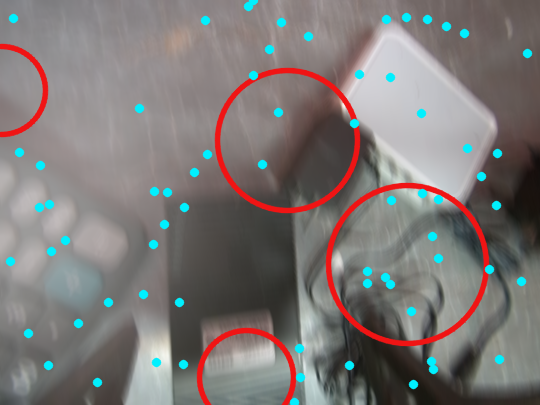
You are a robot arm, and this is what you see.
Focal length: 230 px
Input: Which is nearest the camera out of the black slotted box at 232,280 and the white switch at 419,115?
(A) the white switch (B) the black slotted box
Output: B
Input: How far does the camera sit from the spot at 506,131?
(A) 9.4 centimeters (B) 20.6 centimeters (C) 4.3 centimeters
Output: B
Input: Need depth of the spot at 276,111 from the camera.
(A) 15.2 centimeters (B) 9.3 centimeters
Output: A
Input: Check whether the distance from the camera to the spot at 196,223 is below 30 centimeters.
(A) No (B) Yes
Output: B
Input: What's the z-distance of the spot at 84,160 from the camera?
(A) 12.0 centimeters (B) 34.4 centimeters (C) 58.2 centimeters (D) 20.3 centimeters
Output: A
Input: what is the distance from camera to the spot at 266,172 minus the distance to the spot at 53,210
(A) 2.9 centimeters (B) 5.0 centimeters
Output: B
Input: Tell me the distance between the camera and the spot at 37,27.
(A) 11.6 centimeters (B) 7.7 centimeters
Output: A
